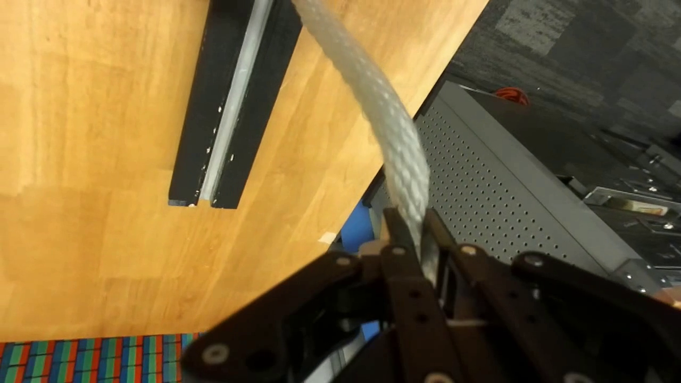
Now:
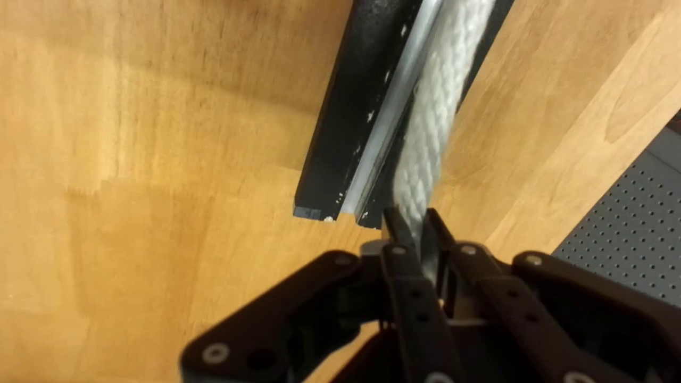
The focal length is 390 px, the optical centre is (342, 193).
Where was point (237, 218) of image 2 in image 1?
[130, 204]
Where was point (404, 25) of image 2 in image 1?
[220, 106]
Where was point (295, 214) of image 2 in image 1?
[169, 203]
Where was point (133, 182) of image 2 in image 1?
[48, 185]
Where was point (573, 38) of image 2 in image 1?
[336, 91]
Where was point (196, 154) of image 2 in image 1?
[95, 165]
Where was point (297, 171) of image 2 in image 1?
[170, 171]
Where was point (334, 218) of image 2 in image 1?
[195, 204]
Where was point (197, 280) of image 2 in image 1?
[103, 247]
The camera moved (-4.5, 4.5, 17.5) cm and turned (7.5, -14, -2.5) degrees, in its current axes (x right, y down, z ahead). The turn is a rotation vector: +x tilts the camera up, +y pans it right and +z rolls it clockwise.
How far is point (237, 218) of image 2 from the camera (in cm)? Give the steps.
In image 1: (130, 204)
Lens distortion: small
Corrected for the turn = (130, 204) rotated by (-7.5, 14, 2.5) degrees = (238, 246)
Disparity in y = 246 - 218 = 28 px
Pixels from centre = 246 - 193 = 53 px
Depth = (focal length · move down - pixels from centre · move ahead) / disparity = (390 · 4.5 - 53 · 17.5) / 28 = (1755 - 927.5) / 28 = 827.5 / 28 = 29.6 cm
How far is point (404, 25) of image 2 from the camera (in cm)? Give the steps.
In image 1: (220, 106)
Lens distortion: small
Corrected for the turn = (220, 106) rotated by (-7.5, 14, 2.5) degrees = (323, 158)
Disparity in y = 158 - 25 = 133 px
Pixels from centre = 158 - 193 = -35 px
Depth = (focal length · move down - pixels from centre · move ahead) / disparity = (390 · 4.5 - (-35) · 17.5) / 133 = (1755 - (-612.5)) / 133 = 2367.5 / 133 = 17.8 cm
